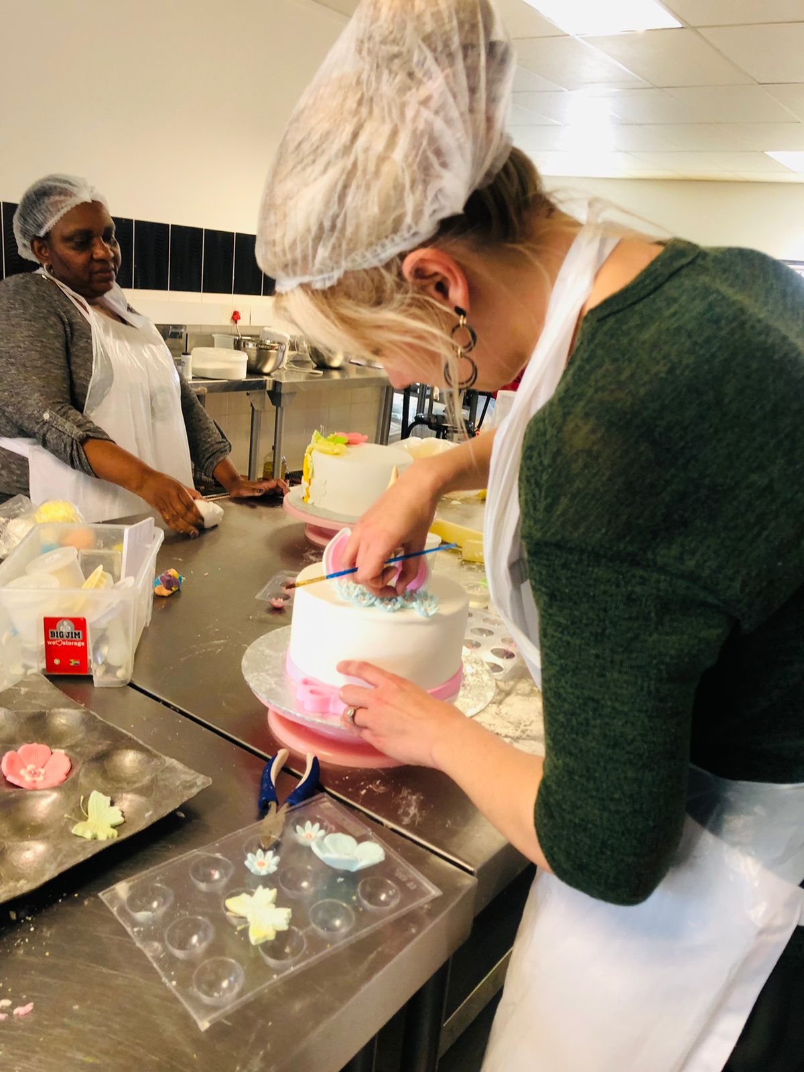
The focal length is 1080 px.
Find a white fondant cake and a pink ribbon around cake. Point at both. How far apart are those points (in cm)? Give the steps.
White fondant cake: pixel (378, 634), depth ≈ 111.9 cm
Pink ribbon around cake: pixel (330, 693), depth ≈ 112.1 cm
Gap in the image plane ≈ 7.9 cm
Depth gap = 112.1 − 111.9 = 0.2 cm
Distance = √(gap in the image plane² + depth gap²) = √(7.9² + 0.2²) = 7.9 cm
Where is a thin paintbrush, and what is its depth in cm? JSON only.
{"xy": [355, 567], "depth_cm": 120.8}
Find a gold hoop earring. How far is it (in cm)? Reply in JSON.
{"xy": [462, 351], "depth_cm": 94.2}
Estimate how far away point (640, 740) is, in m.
0.773
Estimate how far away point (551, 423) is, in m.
0.779
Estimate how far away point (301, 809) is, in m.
1.035
